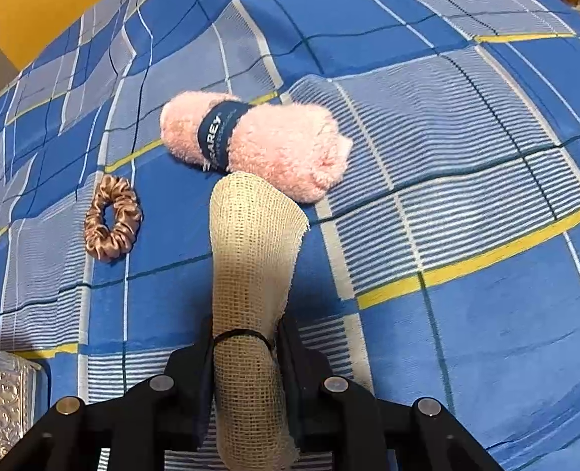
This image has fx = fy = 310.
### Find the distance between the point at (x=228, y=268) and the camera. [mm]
about 116 mm

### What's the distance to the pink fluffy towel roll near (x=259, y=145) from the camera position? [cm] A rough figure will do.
about 15 cm

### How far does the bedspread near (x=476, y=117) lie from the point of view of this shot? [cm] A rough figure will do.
about 16 cm

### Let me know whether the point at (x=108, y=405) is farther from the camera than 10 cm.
nope

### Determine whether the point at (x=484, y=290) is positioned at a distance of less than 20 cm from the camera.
yep

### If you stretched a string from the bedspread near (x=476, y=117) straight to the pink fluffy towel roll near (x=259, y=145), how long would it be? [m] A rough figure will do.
about 0.14 m

